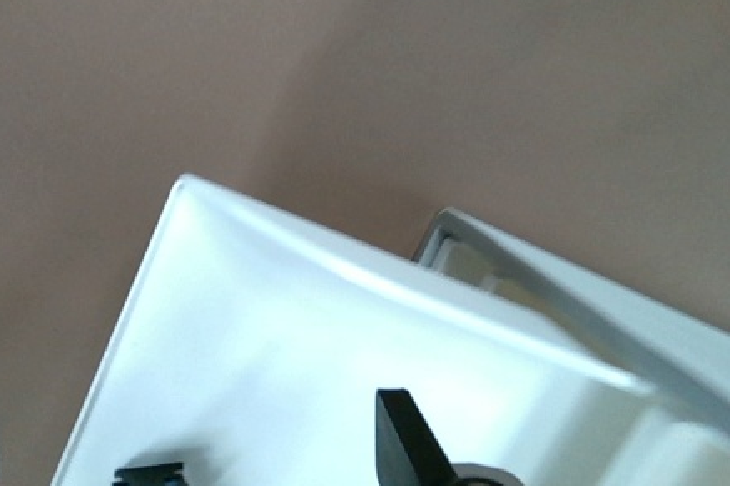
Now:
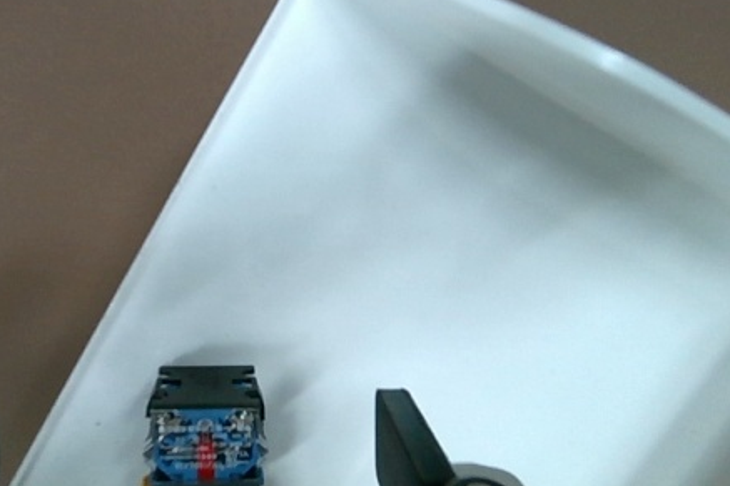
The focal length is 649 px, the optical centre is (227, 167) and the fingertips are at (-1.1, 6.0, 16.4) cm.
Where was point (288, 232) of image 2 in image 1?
[197, 367]
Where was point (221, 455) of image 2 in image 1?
out of view
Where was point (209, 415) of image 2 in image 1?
out of view
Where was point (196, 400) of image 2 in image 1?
out of view
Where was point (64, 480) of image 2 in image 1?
out of view
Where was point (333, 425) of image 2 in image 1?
out of view
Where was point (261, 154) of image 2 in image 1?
[169, 317]
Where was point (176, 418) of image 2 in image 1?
out of view
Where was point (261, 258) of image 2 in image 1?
[179, 386]
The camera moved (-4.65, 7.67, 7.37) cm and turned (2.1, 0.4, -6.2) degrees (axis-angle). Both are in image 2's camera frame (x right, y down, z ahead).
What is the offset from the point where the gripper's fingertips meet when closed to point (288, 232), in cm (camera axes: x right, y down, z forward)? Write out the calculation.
In image 1: (197, 367)
Lens distortion: small
Without the rotation = (197, 367) rotated by (-2.1, -0.4, 6.2) degrees = (169, 389)
Disparity in y = 389 − 232 = 157 px
Pixels from centre = 389 − 167 = 222 px
Depth = (focal length × move down − pixels from centre × move ahead) ÷ disparity = (649 × 7.67 − 222 × 7.37) ÷ 157 = (4977.83 − 1636.14) ÷ 157 = 3341.69 ÷ 157 = 21.3 cm
Right of the camera = (x − centre x) × depth ÷ focal length = (288 − 227) × 21.3 ÷ 649 = 2.0 cm
Down from the camera = (y − centre y) × depth ÷ focal length = (232 − 167) × 21.3 ÷ 649 = 2.1 cm
From the fingertips = (right, down, depth) − fingertips = (2.0, 2.1, 21.3) − (-1.1, 6.0, 16.4) = (3.1, -3.9, 4.9) cm
If I closed now, would that point be between the fingertips? no
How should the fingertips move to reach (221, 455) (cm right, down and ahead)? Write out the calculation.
In image 1: out of view, so can't triangulate
Depth ≈ 19.9 cm
Right of the camera = (x − centre x) × depth ÷ focal length = (221 − 227) × 19.9 ÷ 649 = -0.2 cm
Down from the camera = (y − centre y) × depth ÷ focal length = (455 − 167) × 19.9 ÷ 649 = 8.8 cm
From the fingertips = (right, down, depth) − fingertips = (-0.2, 8.8, 19.9) − (-1.1, 6.0, 16.4) = (0.9, 2.8, 3.5) cm
If I closed now, would that point be between the fingertips? no
